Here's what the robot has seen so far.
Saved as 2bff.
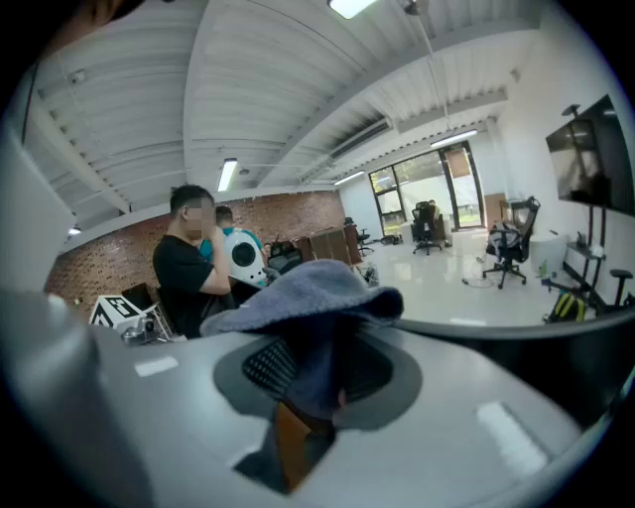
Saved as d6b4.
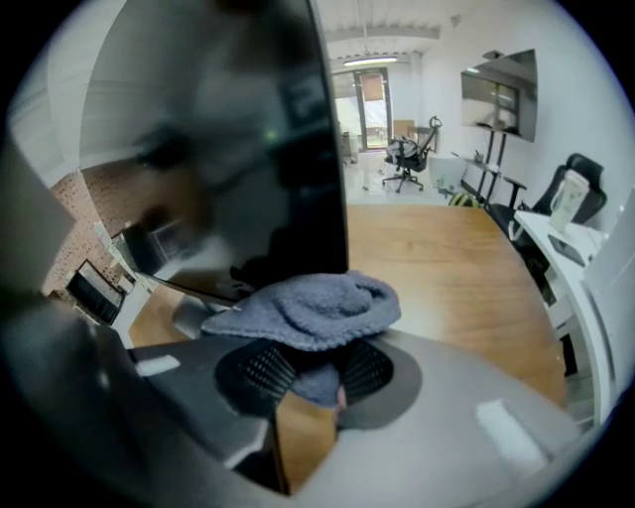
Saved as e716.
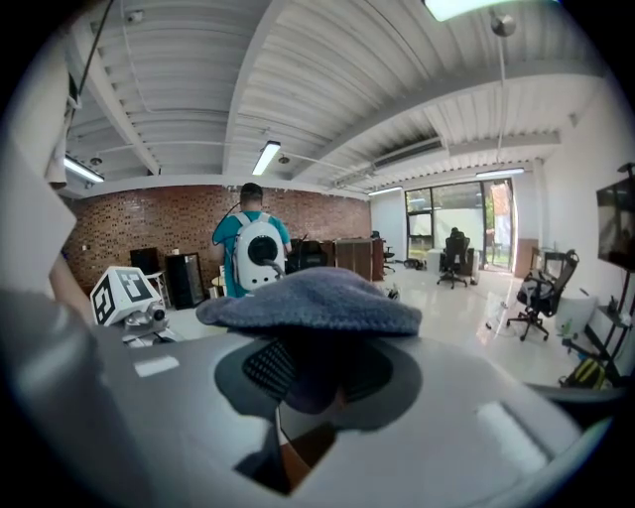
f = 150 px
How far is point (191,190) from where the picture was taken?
approx. 2.41 m

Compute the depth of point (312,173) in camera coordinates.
approx. 3.67 m

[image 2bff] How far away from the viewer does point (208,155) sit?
approx. 1.85 m

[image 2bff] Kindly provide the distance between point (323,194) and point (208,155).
approx. 3.78 m

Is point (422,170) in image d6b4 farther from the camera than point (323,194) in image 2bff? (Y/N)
N

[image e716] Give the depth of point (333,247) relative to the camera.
approx. 2.77 m

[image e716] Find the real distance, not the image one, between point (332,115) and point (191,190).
approx. 3.04 m

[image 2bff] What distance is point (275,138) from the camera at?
approx. 2.13 m

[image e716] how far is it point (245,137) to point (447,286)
approx. 4.59 m

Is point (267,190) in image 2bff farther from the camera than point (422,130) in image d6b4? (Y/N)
Y

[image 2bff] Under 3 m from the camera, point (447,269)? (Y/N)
Y

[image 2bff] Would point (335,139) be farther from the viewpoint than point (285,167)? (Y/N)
N

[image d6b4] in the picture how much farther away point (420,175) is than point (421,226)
approx. 1.85 m

